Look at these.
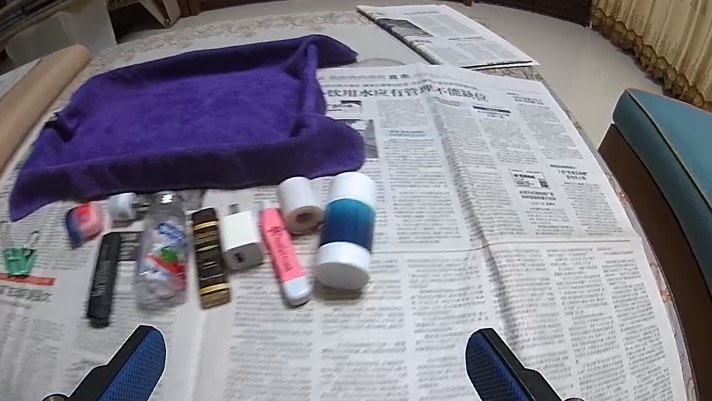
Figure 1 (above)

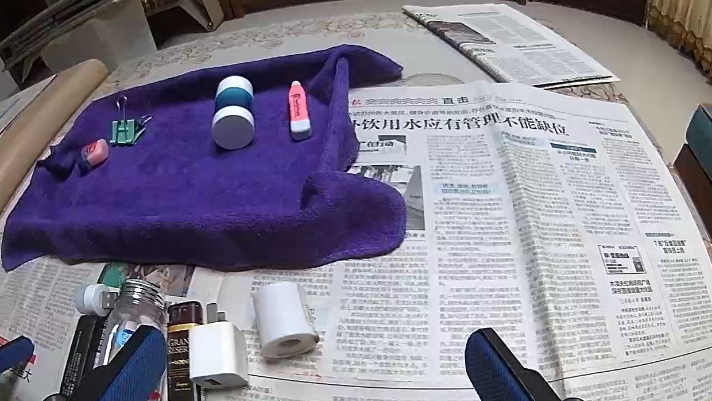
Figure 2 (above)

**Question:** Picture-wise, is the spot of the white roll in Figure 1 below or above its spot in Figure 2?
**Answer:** Above

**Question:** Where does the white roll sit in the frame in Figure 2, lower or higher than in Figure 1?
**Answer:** Lower

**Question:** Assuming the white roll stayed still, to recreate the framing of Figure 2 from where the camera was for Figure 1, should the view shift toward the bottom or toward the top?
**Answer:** Toward the top

